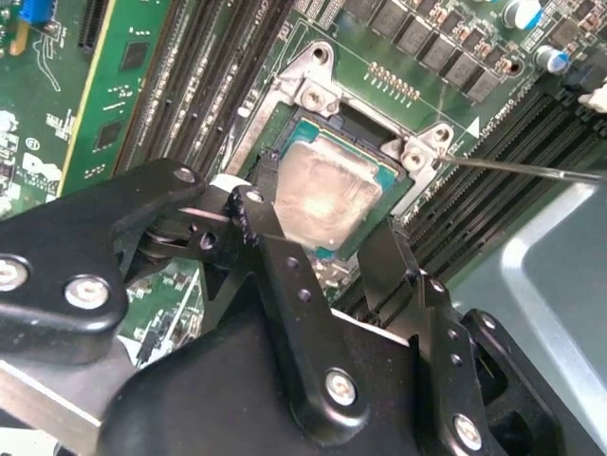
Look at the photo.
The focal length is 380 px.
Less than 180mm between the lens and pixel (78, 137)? yes
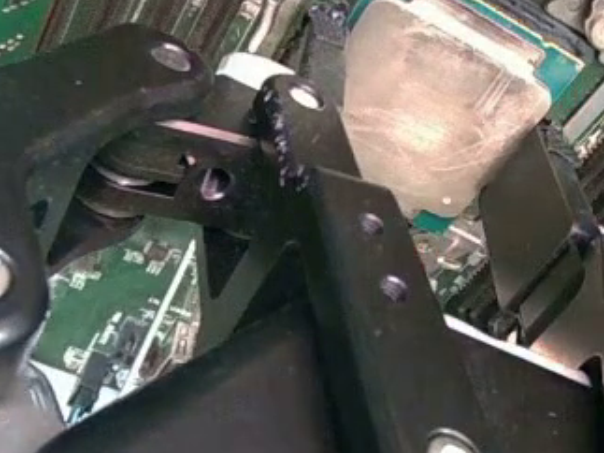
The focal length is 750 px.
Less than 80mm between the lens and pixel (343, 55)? no
